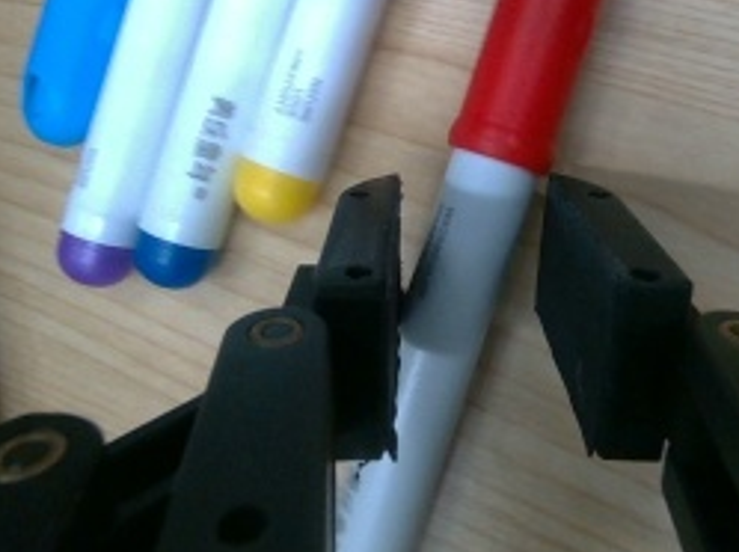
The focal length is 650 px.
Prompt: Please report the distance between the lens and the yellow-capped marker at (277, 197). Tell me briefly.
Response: The yellow-capped marker at (277, 197) sits about 11cm away.

